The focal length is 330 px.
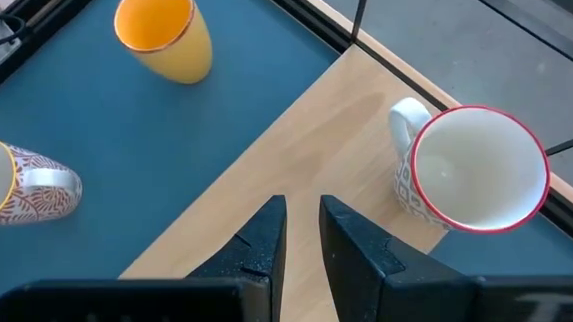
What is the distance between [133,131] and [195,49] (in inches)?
6.12

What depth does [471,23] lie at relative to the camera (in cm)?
100.3

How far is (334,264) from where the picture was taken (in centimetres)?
9.0

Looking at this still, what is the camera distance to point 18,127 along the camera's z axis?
47.2 centimetres

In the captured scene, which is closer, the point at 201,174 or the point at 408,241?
the point at 408,241

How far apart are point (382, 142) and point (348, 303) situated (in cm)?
26.6

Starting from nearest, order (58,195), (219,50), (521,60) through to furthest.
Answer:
(58,195), (219,50), (521,60)

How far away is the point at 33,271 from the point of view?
414 mm

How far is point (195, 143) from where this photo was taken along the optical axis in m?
0.425

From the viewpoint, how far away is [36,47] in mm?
498

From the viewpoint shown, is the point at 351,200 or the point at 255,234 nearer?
the point at 255,234

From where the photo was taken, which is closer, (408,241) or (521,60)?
(408,241)

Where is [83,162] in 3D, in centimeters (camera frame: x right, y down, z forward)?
(-28.3, 0.2, 44.3)

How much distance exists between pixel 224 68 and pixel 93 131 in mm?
208

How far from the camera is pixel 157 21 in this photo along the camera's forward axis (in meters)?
0.377

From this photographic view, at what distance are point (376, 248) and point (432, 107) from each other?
32.8 centimetres

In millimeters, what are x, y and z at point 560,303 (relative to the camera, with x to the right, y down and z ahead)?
(30, 16, 37)

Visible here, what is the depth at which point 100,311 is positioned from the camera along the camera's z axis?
3.3cm

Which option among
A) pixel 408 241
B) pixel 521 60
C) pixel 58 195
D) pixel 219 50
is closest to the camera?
pixel 408 241

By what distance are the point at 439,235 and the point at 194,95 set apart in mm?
342

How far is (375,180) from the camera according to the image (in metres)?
0.320

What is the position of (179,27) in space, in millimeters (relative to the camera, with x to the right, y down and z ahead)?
(-130, -161, 388)

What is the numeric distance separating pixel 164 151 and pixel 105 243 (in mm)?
138
